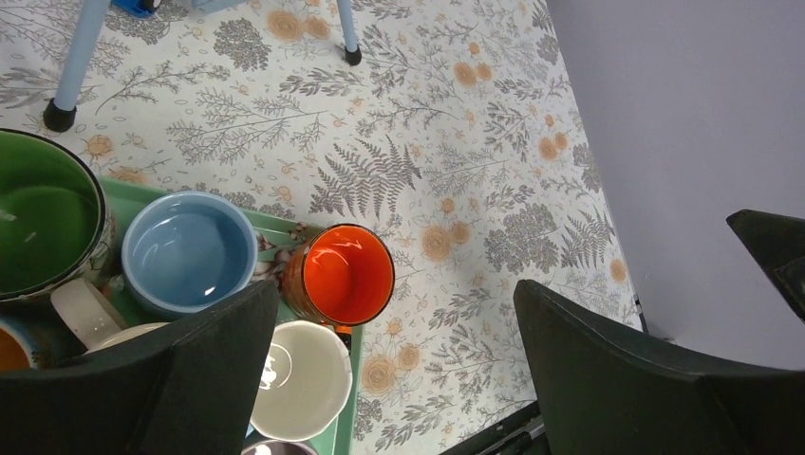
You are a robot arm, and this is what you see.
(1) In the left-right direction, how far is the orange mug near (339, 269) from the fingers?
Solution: With respect to the gripper tips, the lateral displacement of the orange mug near (339, 269) is 6.7cm to the left.
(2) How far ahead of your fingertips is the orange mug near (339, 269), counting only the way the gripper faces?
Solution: The axial distance from the jaws to the orange mug near (339, 269) is 16.6cm.
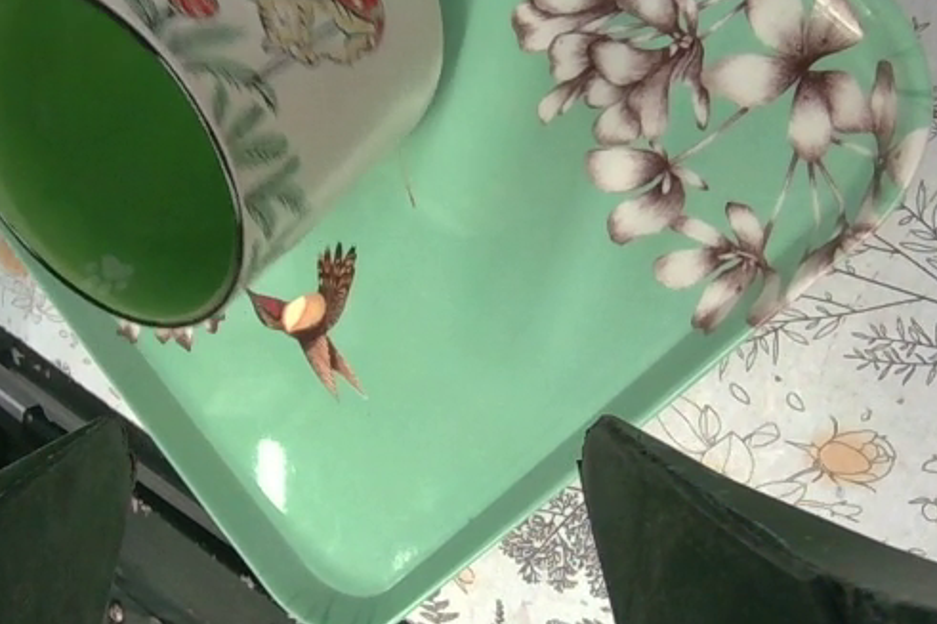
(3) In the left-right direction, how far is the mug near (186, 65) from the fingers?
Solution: With respect to the gripper tips, the lateral displacement of the mug near (186, 65) is 3.8cm to the left.
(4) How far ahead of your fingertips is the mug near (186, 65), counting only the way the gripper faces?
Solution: The axial distance from the jaws to the mug near (186, 65) is 8.0cm.
